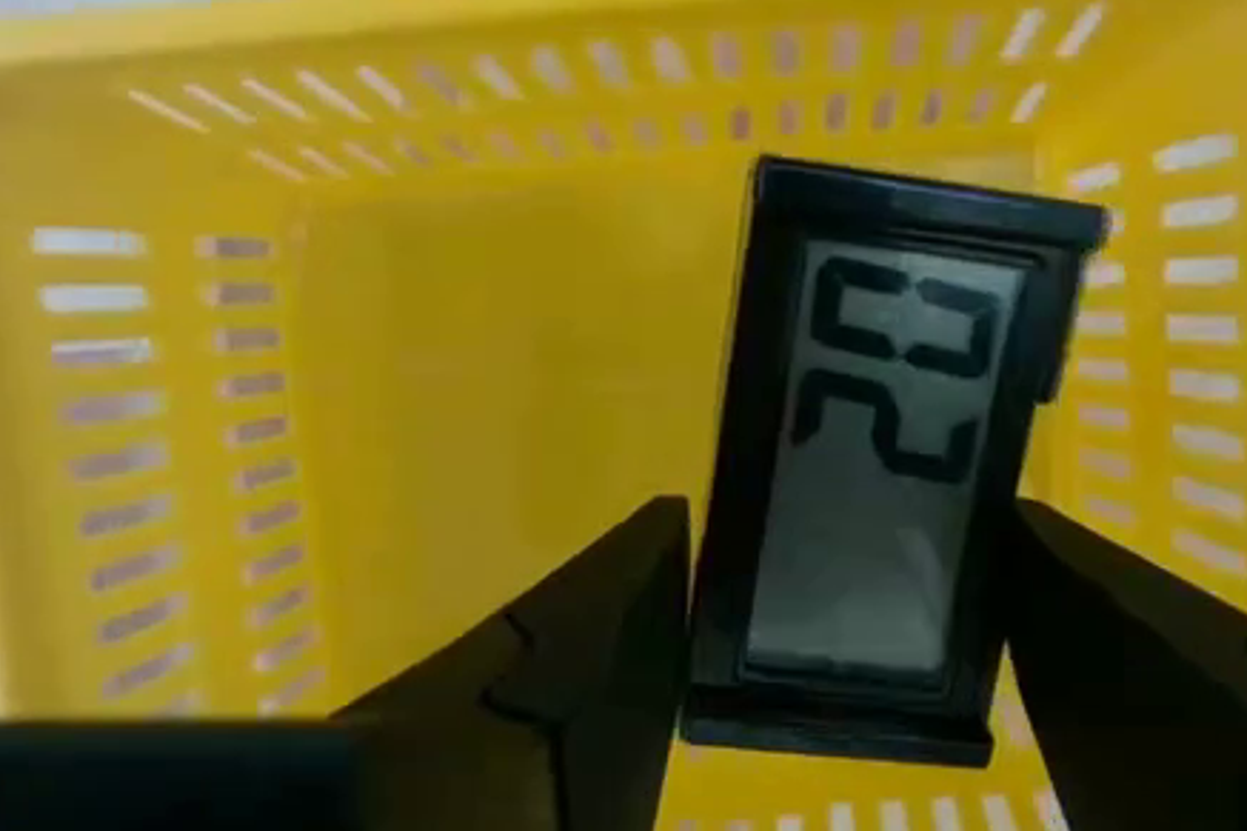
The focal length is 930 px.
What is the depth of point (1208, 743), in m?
0.064
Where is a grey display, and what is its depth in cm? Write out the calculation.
Position in the image: (903, 312)
Opposite edges: (855, 663), (915, 253)
Span in the image = sqrt((915 - 855)**2 + (663 - 253)**2) = 414 px
Real span ~ 4.3 cm
Depth = focal length * real span / span in the image = 930 * 4.3 / 414 = 9.7 cm
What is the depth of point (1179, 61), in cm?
10.2
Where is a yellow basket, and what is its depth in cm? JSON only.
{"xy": [323, 229], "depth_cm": 15.0}
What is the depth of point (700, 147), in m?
0.139
